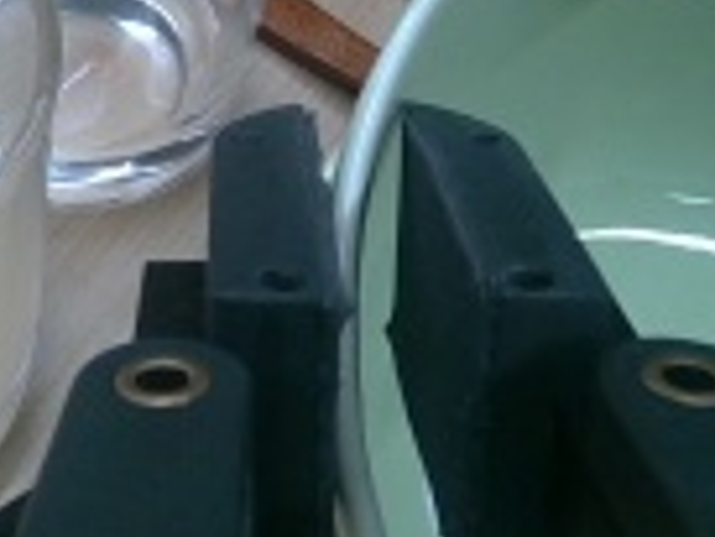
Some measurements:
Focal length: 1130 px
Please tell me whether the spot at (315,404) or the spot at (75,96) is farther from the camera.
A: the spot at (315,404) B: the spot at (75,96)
B: the spot at (75,96)
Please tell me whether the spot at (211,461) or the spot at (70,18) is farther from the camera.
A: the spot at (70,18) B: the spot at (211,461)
A: the spot at (70,18)
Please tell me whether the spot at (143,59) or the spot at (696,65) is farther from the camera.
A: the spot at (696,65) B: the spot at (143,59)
B: the spot at (143,59)
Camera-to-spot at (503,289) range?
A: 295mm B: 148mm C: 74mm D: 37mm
C: 74mm
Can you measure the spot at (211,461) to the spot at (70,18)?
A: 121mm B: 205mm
A: 121mm
